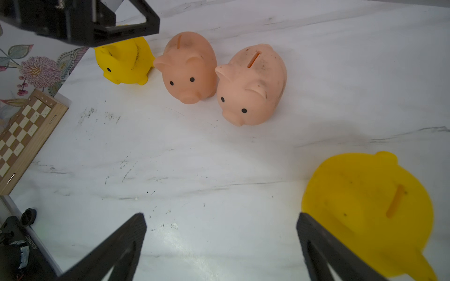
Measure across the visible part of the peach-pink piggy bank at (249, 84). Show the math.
Physical size ≈ 10.0 cm
Edge pixels: (217, 87), (286, 82)
Size in pixels = √((286 - 217)² + (87 - 82)²) = 69 px
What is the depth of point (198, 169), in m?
0.29
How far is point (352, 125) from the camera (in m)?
0.25
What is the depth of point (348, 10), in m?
0.31
